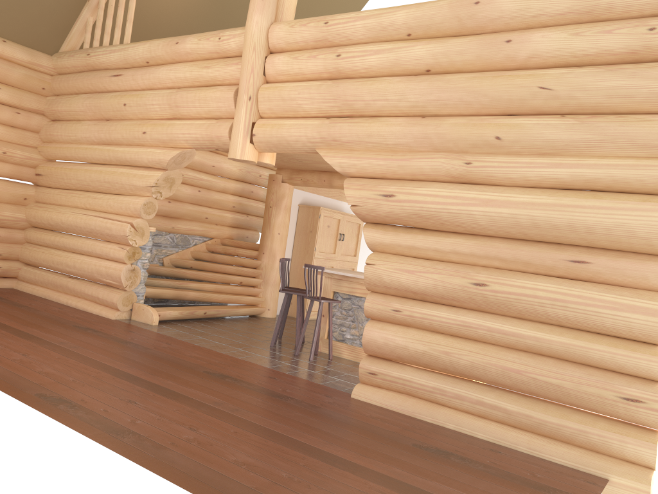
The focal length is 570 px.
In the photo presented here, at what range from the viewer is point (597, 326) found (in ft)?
16.6

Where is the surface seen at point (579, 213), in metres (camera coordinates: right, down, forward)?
(2.26, -0.30, 5.14)

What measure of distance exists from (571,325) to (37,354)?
5511 mm

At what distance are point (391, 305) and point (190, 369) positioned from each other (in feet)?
7.88

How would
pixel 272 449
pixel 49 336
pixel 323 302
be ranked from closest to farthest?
pixel 272 449
pixel 49 336
pixel 323 302

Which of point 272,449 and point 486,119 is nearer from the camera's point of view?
point 272,449

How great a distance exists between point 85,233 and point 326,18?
5.42 m

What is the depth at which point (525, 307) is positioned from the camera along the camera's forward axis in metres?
5.39

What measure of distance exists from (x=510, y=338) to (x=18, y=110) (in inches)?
369

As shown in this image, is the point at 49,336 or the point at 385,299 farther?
the point at 49,336

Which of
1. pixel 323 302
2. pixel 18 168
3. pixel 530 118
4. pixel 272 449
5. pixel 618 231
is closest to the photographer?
pixel 272 449

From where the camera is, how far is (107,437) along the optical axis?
4.19m

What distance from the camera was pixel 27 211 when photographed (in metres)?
10.5

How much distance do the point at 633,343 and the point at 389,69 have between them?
3870mm

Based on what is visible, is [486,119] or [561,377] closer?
[561,377]

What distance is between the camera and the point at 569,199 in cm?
524

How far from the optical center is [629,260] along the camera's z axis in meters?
5.03

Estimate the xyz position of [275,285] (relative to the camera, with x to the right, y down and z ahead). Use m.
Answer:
(-1.09, 0.78, 11.69)

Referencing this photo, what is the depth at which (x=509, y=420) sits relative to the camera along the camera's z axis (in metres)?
5.41

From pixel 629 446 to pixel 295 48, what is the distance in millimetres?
5853

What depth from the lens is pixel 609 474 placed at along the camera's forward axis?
4821mm

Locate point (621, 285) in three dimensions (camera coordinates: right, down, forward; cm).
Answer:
(262, 34, 511)

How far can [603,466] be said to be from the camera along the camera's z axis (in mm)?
4872
